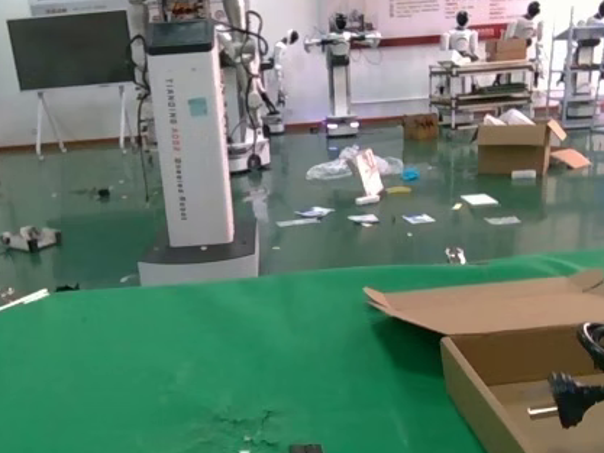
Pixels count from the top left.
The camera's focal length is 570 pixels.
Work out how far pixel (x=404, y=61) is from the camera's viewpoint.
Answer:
Approximately 6479 millimetres.
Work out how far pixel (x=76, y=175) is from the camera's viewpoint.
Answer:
Approximately 5326 millimetres.
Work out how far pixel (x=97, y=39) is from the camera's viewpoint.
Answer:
Approximately 5942 millimetres.
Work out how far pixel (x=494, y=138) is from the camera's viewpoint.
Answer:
Approximately 4521 millimetres.
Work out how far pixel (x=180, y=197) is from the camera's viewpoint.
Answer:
Approximately 2440 millimetres.
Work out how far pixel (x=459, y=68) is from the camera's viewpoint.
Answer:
Approximately 5711 millimetres.
